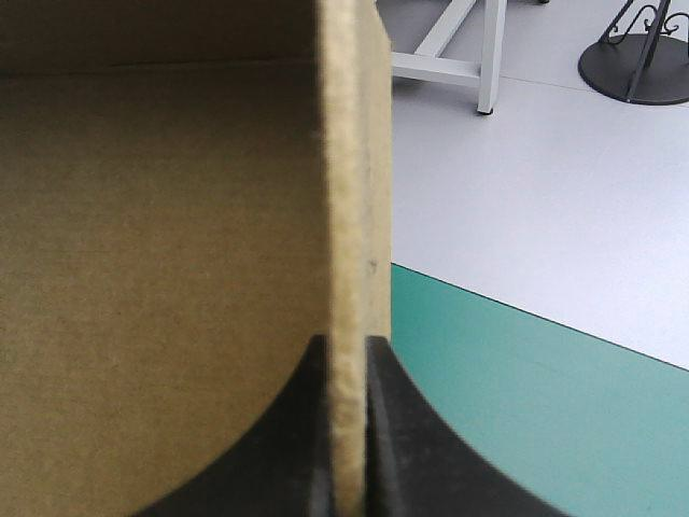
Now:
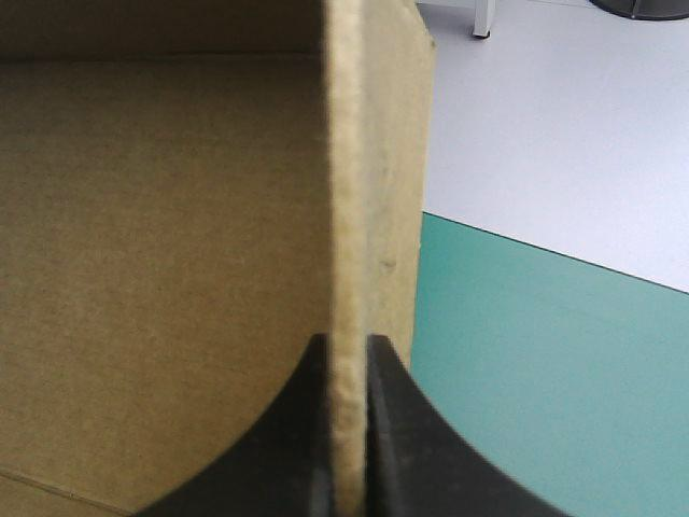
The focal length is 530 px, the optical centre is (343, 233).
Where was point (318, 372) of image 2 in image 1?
on the gripper
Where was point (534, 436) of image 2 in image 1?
hidden
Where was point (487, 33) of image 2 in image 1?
[490, 110]
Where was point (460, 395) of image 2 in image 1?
hidden
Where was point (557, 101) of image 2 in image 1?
[554, 176]
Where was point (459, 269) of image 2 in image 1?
[438, 322]
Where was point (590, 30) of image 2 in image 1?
[587, 112]
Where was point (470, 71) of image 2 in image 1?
[473, 144]
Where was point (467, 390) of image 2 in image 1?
hidden
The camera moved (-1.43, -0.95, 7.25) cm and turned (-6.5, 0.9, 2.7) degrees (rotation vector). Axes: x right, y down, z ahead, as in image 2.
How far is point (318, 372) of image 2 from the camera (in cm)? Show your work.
In image 1: it moves with the camera, so can't triangulate
Estimated depth ≈ 9.9 cm
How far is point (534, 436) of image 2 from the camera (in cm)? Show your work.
In image 1: hidden, so can't triangulate
Estimated depth ≈ 41.7 cm
